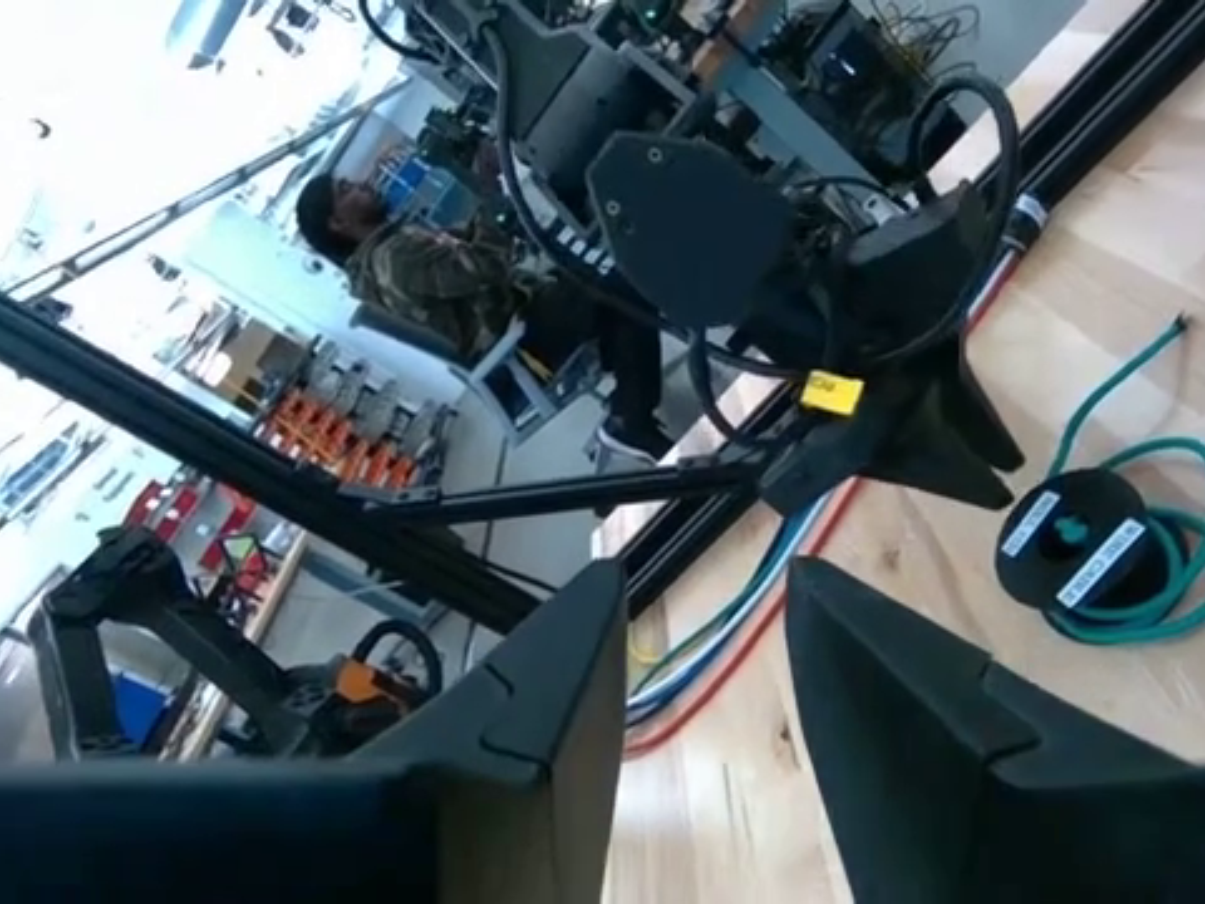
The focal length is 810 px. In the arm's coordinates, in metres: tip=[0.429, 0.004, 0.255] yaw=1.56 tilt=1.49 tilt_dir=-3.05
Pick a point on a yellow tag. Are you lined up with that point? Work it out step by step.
Yellow tag: pixel (829, 392)
Spot straight below the gripper: below the picture
Gap right in the picture ≈ -0.007 m
Gap up in the picture ≈ 0.204 m
Picture right, in the arm's axes = (cos(yaw), sin(yaw)) = (cos(1.56), sin(1.56)) = (0.011, 1.000)
Picture up, in the arm's axes = (-sin(yaw), cos(yaw)) = (-1.000, 0.011)
Move = gap right × picture right + gap up × picture up = -0.007 × (0.011, 1.000) + 0.204 × (-1.000, 0.011) = (-0.204, -0.005) m
New position = tip + move = (0.429, 0.004) + (-0.204, -0.005) = (0.225, -0.001) m
Distance to move = √((-0.204)² + (-0.005)²) = 0.204 m
Lined up (within 0.02 m)? 0.204 ≥ 0.02, so no
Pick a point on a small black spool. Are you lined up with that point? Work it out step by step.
Small black spool: pixel (1080, 511)
Spot straight below the gripper: below the picture
Gap right in the picture ≈ 0.022 m
Gap up in the picture ≈ 0.204 m
Picture right, in the arm's axes = (cos(yaw), sin(yaw)) = (cos(1.56), sin(1.56)) = (0.011, 1.000)
Picture up, in the arm's axes = (-sin(yaw), cos(yaw)) = (-1.000, 0.011)
Move = gap right × picture right + gap up × picture up = 0.022 × (0.011, 1.000) + 0.204 × (-1.000, 0.011) = (-0.204, 0.024) m
New position = tip + move = (0.429, 0.004) + (-0.204, 0.024) = (0.225, 0.028) m
Distance to move = √((-0.204)² + 0.024²) = 0.205 m
Lined up (within 0.02 m)? 0.205 ≥ 0.02, so no
